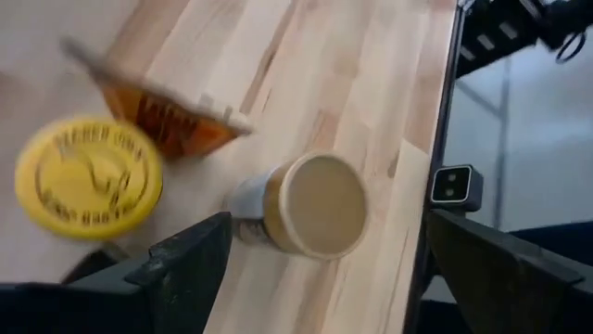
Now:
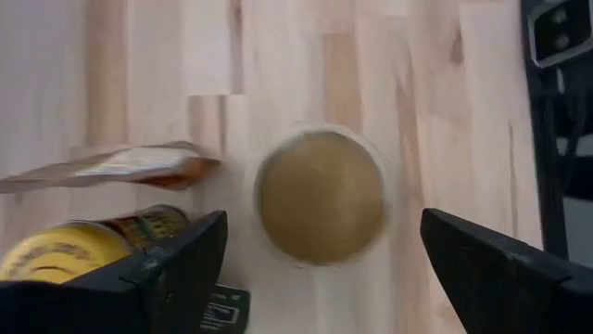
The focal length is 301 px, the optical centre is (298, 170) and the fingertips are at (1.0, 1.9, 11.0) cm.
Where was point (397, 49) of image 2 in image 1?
[359, 145]
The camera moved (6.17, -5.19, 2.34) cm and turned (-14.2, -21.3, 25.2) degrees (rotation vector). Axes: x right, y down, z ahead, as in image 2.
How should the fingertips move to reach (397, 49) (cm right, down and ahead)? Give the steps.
Same point in image 1: (359, 145)
Lens distortion: small
With the camera's turn undone = (359, 145) rotated by (14.2, 21.3, -25.2) degrees = (457, 0)
Disparity in x = 457 - 397 = 60 px
Pixels from centre = 457 - 298 = 159 px
Depth = (focal length * move right - pixels from centre * move ahead) / disparity = (301 * 6.17 - 159 * 2.34) / 60 = (1857.17 - 372.06) / 60 = 1485.11 / 60 = 24.8 cm
Right of the camera = (x - centre x) * depth / focal length = (397 - 298) * 24.8 / 301 = 8.2 cm
Down from the camera = (y - centre y) * depth / focal length = (49 - 170) * 24.8 / 301 = -10.0 cm
Offset = (right, down, depth) - fingertips = (8.2, -10.0, 24.8) - (1.0, 1.9, 11.0) = (7.2, -11.9, 13.8) cm
Is that point where the fingertips would close? no
